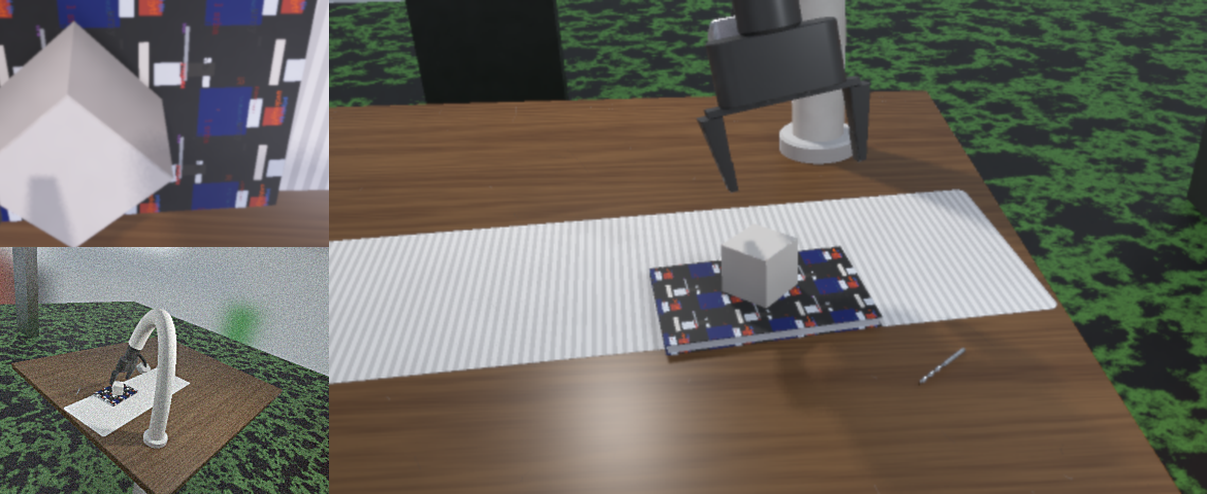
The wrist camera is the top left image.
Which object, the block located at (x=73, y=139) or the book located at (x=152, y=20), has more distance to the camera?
The book is the farther one.
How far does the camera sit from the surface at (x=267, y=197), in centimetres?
It's about 24.8cm away.
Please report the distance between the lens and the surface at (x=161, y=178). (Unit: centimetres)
Somewhere near 17.2cm.
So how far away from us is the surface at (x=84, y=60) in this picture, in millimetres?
I'd estimate 172mm.
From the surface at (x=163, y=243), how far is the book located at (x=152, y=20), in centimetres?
13.1cm or so.
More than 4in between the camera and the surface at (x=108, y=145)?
Yes
